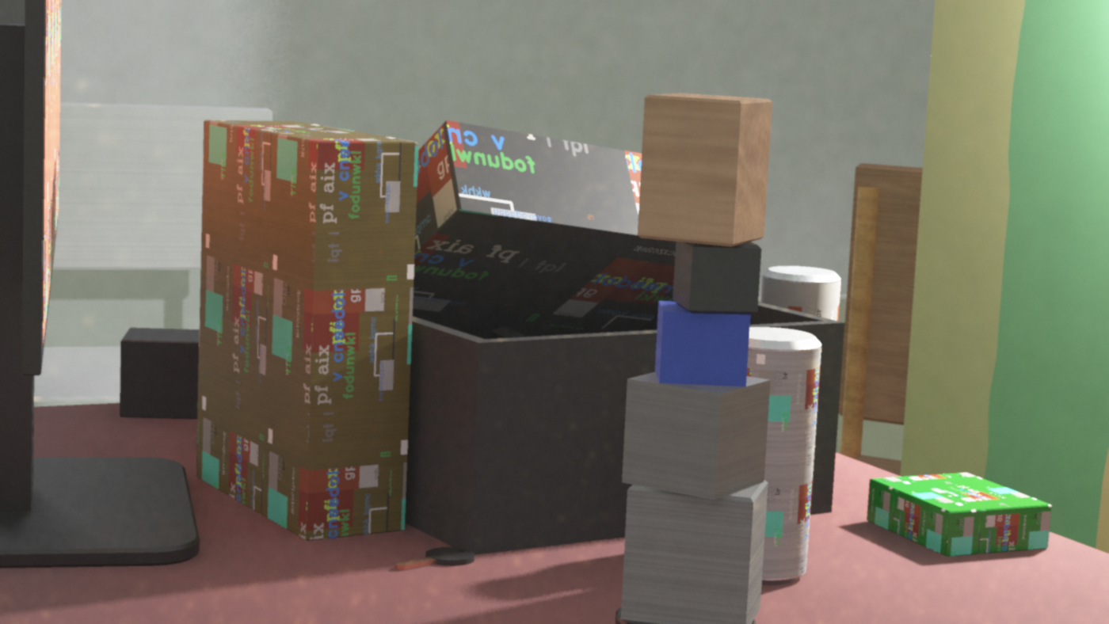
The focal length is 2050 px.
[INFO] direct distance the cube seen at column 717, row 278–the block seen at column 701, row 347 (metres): 0.03
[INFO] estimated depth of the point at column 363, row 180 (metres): 1.14
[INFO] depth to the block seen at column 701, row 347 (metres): 0.79
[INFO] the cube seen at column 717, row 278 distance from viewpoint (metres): 0.78
